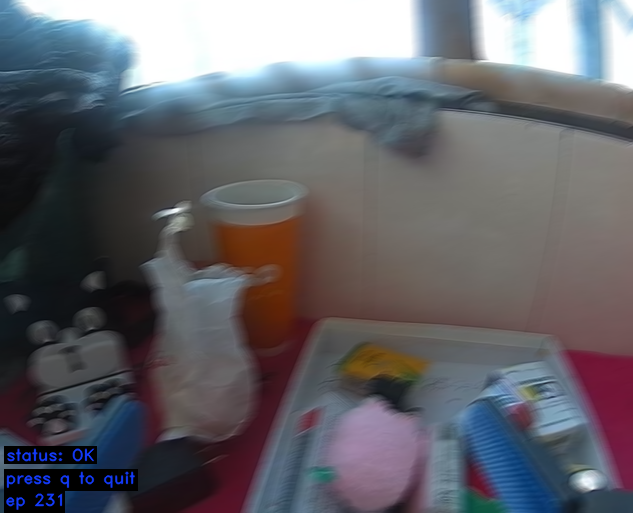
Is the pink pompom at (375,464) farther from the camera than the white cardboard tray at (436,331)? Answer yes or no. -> No.
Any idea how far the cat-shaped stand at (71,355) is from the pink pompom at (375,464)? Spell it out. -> Twenty-nine centimetres.
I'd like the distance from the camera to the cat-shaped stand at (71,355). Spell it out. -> Thirty-one centimetres.
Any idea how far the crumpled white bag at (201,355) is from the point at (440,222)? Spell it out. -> Twenty-six centimetres.
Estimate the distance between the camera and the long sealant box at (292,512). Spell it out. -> Nineteen centimetres.
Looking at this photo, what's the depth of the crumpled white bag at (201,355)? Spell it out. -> Twenty-five centimetres.
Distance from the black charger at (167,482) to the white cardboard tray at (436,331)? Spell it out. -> Twenty-eight centimetres.
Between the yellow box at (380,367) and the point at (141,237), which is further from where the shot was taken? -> The point at (141,237).
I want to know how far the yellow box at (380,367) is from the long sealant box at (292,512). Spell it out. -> Sixteen centimetres.
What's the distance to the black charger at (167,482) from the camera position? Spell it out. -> Twenty-one centimetres.
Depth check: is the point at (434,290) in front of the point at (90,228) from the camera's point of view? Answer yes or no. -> Yes.
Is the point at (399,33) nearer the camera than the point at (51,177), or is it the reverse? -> The point at (51,177).
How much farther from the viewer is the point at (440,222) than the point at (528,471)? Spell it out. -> Thirty-one centimetres.
